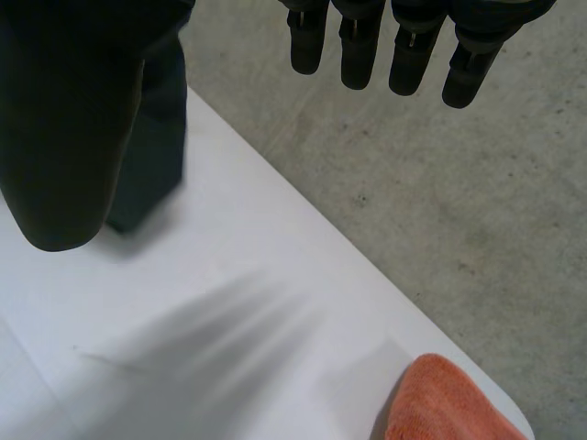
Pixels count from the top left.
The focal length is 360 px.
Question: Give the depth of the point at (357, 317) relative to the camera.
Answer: 46.6 cm

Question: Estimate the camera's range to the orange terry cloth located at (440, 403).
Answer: 33.2 cm

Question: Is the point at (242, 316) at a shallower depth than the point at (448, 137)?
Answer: yes

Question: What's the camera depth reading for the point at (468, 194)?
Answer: 58.7 cm

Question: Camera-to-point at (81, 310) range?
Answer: 24.0 cm

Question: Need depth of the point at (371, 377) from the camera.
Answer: 38.5 cm

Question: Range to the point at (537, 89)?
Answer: 53.0 cm

